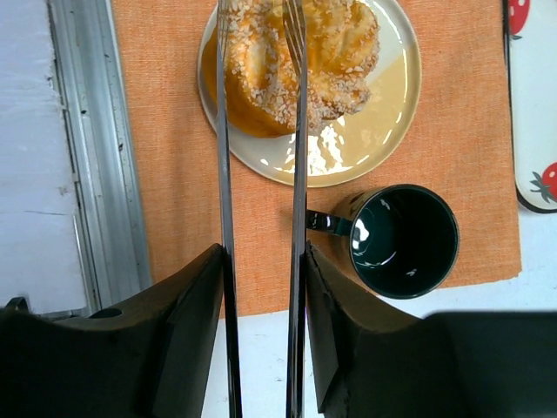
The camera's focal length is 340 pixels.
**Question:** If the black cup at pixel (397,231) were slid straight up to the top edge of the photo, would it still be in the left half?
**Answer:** no

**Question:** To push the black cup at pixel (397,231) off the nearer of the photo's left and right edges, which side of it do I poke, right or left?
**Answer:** left

